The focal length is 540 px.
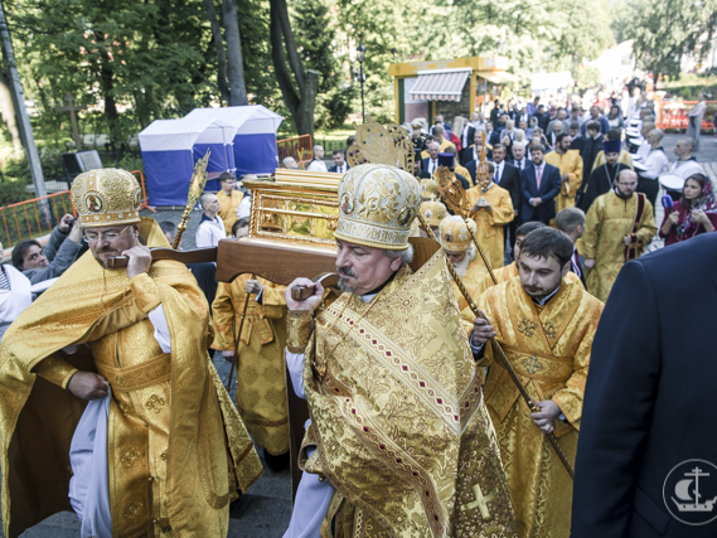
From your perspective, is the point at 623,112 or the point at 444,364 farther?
the point at 623,112

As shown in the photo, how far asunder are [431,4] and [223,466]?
141ft

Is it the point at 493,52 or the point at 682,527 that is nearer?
the point at 682,527

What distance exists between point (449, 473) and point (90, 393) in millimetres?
2168

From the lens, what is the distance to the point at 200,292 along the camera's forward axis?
11.0 ft

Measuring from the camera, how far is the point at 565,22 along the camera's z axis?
42.7 meters

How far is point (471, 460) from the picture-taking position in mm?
2304

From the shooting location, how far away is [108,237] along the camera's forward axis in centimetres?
315

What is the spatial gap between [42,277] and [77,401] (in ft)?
5.79

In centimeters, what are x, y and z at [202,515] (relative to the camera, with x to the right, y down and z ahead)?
(-97, 153, 331)

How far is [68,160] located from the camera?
657 inches

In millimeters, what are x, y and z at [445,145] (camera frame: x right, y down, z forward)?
(2105, -2993, 13103)

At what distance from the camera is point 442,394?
2.19m

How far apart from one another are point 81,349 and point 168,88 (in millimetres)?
22770

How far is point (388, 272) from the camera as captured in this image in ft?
8.23

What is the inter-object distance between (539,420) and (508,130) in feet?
56.8

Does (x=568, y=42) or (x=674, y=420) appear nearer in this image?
(x=674, y=420)

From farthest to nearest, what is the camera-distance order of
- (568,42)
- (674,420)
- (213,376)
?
(568,42), (213,376), (674,420)

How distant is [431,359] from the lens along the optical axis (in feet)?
7.30

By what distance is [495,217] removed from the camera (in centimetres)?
794

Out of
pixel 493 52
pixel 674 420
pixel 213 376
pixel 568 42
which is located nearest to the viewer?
pixel 674 420

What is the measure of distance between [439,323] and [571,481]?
1.84 metres

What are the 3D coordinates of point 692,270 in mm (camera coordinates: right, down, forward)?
(879, 3, 1440)
